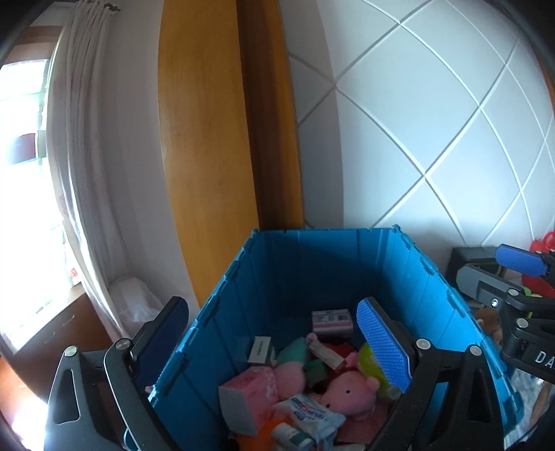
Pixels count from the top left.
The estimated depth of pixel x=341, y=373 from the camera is 13 in.
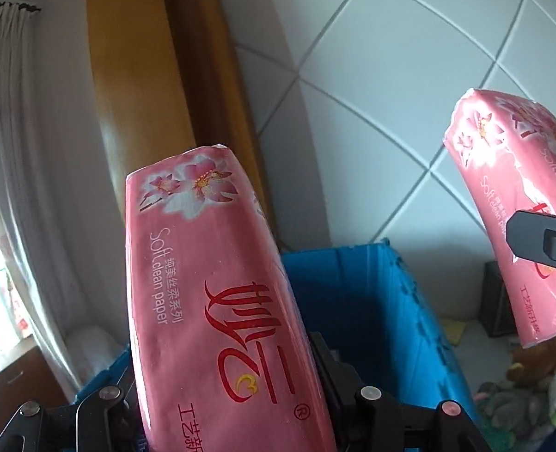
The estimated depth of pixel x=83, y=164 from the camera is 37 in.
